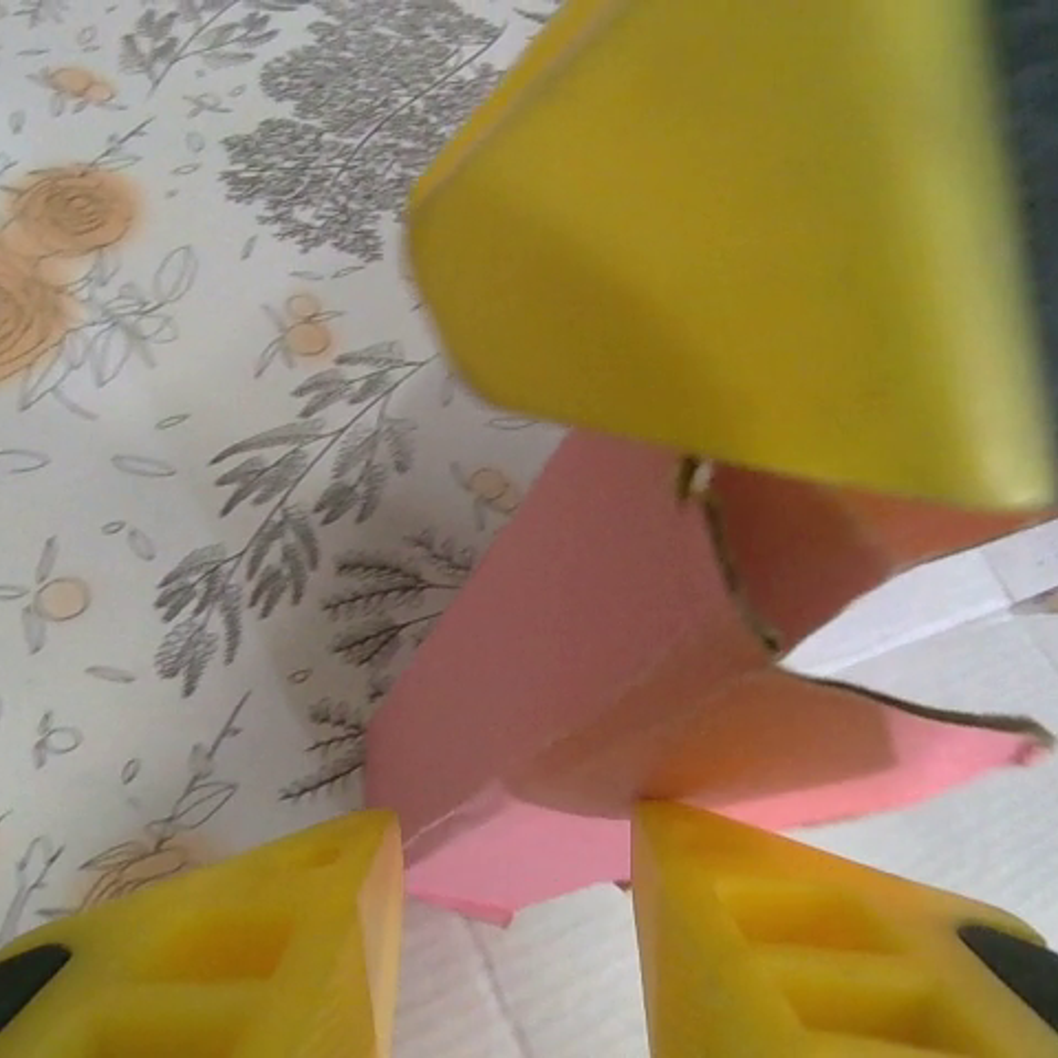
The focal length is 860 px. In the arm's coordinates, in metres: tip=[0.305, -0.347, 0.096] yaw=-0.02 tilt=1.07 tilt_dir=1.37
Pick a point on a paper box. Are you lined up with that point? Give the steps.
Paper box: pixel (600, 662)
Going straight down, the gripper lands at: (513, 844)
Gap right in the image ≈ 0.002 m
Gap up in the image ≈ 0.012 m
Image right, in the arm's axes = (cos(yaw), sin(yaw)) = (cos(-0.02), sin(-0.02)) = (1.000, -0.020)
Image up, in the arm's axes = (-sin(yaw), cos(yaw)) = (0.020, 1.000)
Move = gap right * image right + gap up * image up = 0.002 * (1.000, -0.020) + 0.012 * (0.020, 1.000) = (0.002, 0.012) m
New position = tip + move = (0.305, -0.347) + (0.002, 0.012) = (0.307, -0.335) m
Distance to move = sqrt(0.002^2 + 0.012^2) = 0.012 m
Lined up (within 0.02 m)? 0.012 < 0.02, so yes
